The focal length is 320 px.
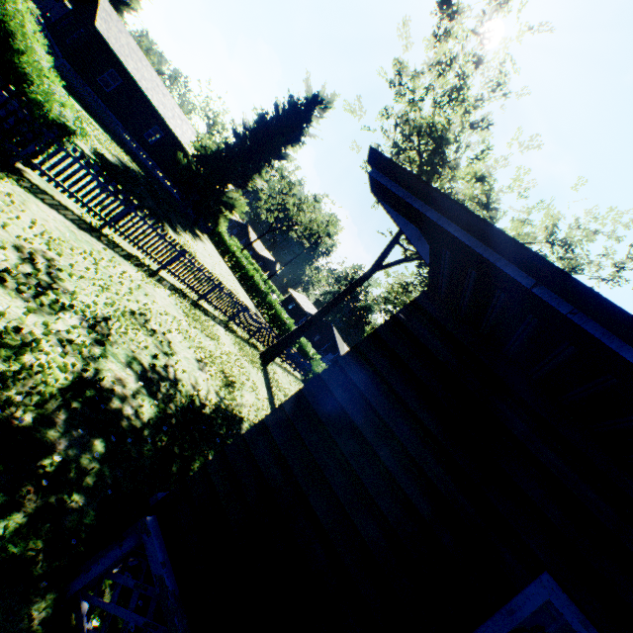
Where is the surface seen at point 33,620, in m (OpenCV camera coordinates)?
(-2.33, 2.50, 2.60)

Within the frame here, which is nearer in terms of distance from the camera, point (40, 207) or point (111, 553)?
point (111, 553)

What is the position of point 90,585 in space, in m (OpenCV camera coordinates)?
(-2.15, 2.56, 3.02)

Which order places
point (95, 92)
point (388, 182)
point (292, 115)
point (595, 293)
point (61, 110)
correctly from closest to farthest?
point (595, 293), point (388, 182), point (61, 110), point (95, 92), point (292, 115)

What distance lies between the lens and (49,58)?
11102mm

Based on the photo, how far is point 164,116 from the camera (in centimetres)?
2944

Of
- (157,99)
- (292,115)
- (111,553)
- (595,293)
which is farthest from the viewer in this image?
(292,115)

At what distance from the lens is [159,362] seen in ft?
24.5

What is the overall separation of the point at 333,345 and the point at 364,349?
5757cm

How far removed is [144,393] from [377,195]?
5822 millimetres

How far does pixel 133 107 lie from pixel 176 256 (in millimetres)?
25688

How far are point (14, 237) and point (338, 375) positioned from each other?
6.81 metres

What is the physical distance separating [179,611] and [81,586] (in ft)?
3.70

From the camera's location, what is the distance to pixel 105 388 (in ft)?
17.3

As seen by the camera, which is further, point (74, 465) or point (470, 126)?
point (470, 126)

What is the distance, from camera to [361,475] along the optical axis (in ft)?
8.66

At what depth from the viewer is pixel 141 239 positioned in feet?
36.0

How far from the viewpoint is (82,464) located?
398 cm

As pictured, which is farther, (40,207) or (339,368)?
(40,207)

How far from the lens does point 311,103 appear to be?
109 feet

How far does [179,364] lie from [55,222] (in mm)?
4552

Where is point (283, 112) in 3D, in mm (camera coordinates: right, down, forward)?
(-3419, -21073, 32656)

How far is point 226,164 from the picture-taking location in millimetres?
31812
